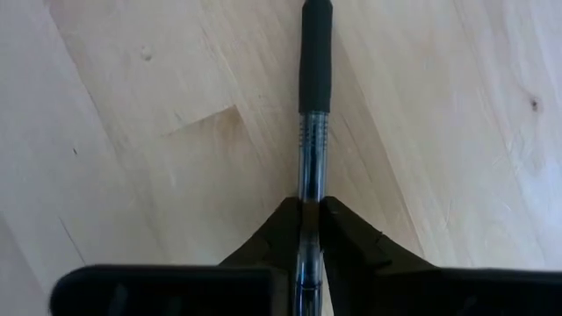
- Please report the distance between the lens and the black grip sleeve near <316, 53>.
- Around 9.8 cm.
- Please report the distance between the lens and the pen near <309, 149>.
- Around 9.9 cm.
- Please report the distance between the lens and pixel <132, 197>.
- Around 10.4 cm.
- Please report the distance between the lens and pixel <470, 102>.
- Around 10.7 cm.
- Please report the distance between the lens and pixel <56, 173>.
- Around 10.2 cm.
- Please report the distance between the lens and pixel <435, 120>.
- Around 10.7 cm.
